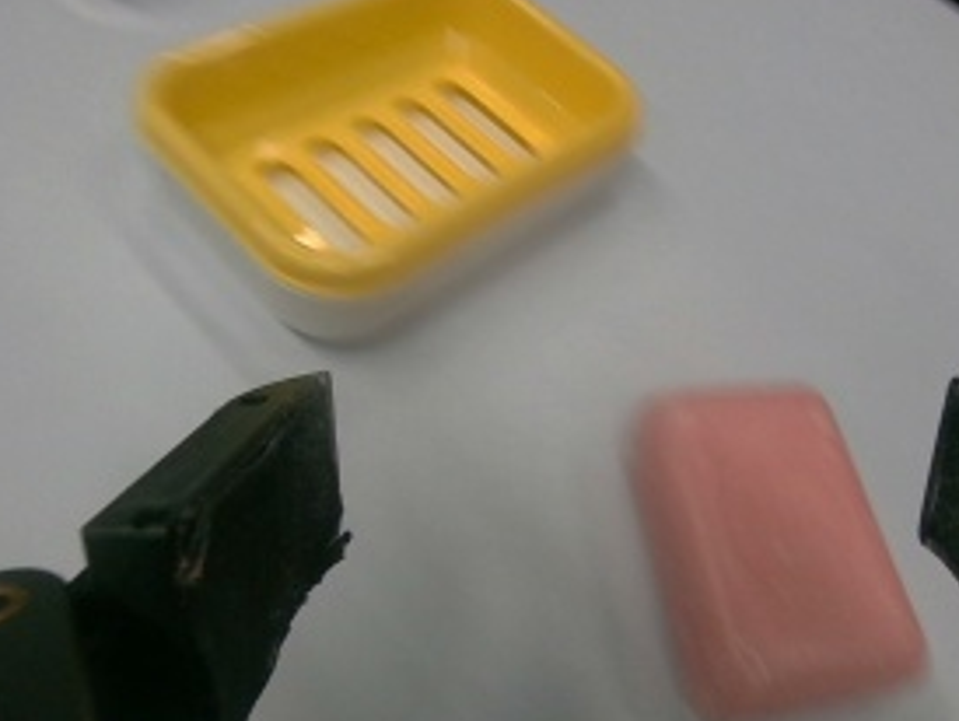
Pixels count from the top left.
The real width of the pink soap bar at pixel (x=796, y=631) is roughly 53 mm.
